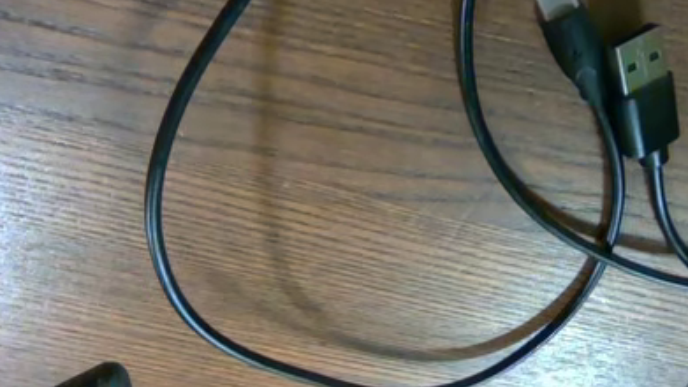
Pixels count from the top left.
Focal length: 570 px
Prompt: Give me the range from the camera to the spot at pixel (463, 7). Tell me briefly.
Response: 125 mm or so.

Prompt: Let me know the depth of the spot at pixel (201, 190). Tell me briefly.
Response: Looks like 154 mm.

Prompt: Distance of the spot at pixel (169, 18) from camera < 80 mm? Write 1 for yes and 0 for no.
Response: 0

